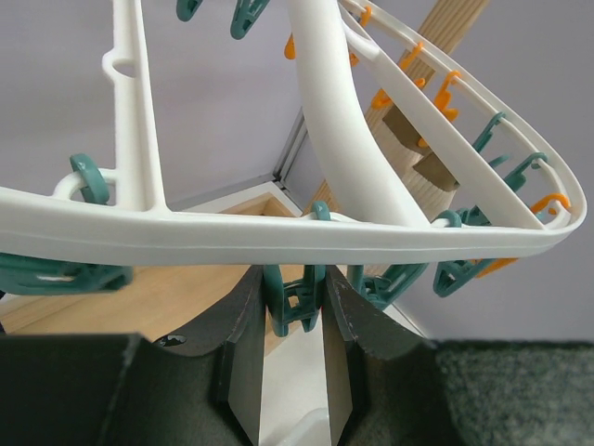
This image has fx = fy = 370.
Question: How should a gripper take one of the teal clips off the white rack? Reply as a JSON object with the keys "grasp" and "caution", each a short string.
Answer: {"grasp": "Pinch the clip firmly between both fingertips", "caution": "Pull it away gently so the white rack is not bumped or dragged"}

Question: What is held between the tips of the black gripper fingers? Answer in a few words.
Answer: A teal plastic clip

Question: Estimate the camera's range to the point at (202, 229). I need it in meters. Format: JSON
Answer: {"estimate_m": 0.085}

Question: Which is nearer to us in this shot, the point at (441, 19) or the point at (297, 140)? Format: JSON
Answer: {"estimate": "point at (441, 19)"}

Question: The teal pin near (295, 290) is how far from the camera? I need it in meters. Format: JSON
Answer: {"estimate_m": 0.131}

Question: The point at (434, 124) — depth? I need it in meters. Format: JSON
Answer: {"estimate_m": 0.215}

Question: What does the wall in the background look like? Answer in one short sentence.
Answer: The wall is a plain, pale greyish-purple.

